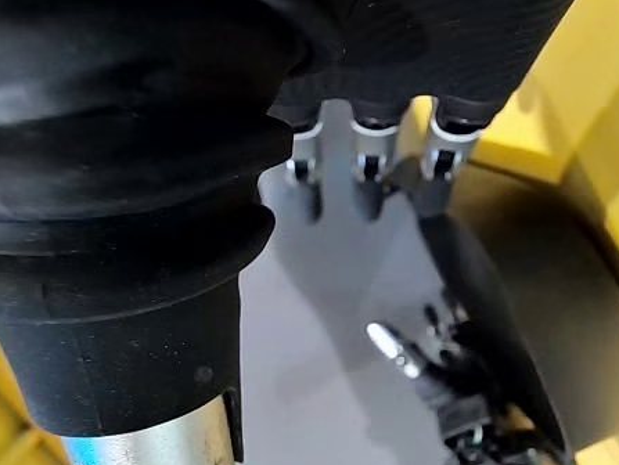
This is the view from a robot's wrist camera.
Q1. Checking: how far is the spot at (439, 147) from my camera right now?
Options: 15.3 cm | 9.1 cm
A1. 15.3 cm

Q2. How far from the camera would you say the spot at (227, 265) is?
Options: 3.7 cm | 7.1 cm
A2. 7.1 cm

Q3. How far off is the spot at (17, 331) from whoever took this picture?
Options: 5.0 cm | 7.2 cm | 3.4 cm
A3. 7.2 cm

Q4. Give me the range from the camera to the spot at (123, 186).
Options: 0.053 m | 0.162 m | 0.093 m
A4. 0.053 m

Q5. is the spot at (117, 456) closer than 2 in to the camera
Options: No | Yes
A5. No

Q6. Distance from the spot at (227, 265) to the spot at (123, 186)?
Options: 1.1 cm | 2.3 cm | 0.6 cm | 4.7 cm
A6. 2.3 cm

